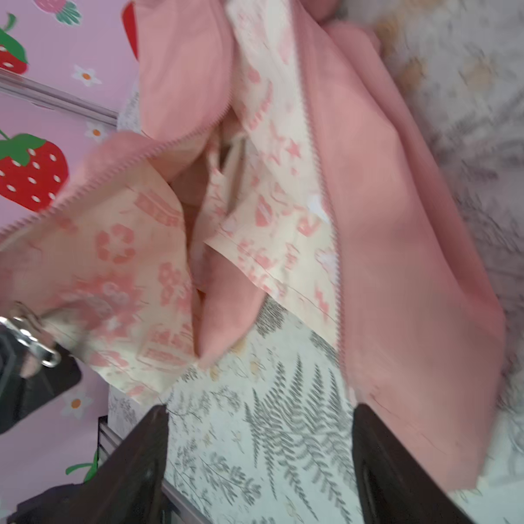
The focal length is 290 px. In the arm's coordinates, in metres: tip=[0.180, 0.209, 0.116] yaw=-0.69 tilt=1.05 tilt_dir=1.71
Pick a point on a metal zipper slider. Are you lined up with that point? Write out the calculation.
Metal zipper slider: pixel (22, 322)
Spot straight below the gripper: (392, 381)
Error right in the image ≈ -0.108 m
Error up in the image ≈ 0.027 m
Image right, in the arm's axes = (cos(yaw), sin(yaw)) = (cos(-0.69), sin(-0.69)) = (0.771, -0.637)
Image up, in the arm's axes = (-sin(yaw), cos(yaw)) = (0.637, 0.771)
Move = error right * image right + error up * image up = -0.108 * (0.771, -0.637) + 0.027 * (0.637, 0.771) = (-0.066, 0.090) m
Target = tip + move = (0.180, 0.209) + (-0.066, 0.090) = (0.114, 0.299) m
Length of the move = sqrt((-0.066)^2 + 0.090^2) = 0.112 m
Lined up (within 0.02 m)? 0.112 >= 0.02, so no
